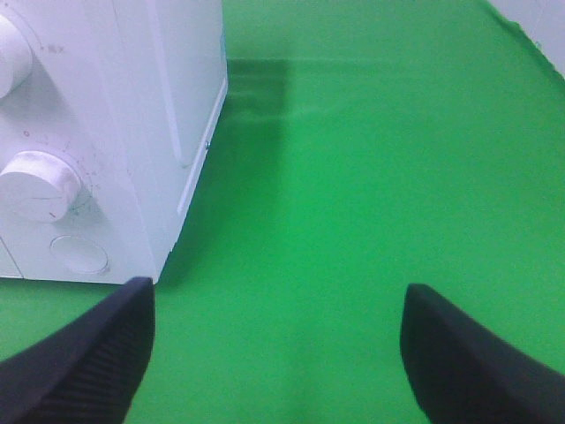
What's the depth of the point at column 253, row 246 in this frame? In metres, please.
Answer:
0.347
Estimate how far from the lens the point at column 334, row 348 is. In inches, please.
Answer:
11.1
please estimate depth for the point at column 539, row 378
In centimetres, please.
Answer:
7.6
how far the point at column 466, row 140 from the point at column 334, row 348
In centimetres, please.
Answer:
28.4
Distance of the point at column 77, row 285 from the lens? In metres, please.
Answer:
0.318
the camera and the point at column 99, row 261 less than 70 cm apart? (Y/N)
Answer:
Y
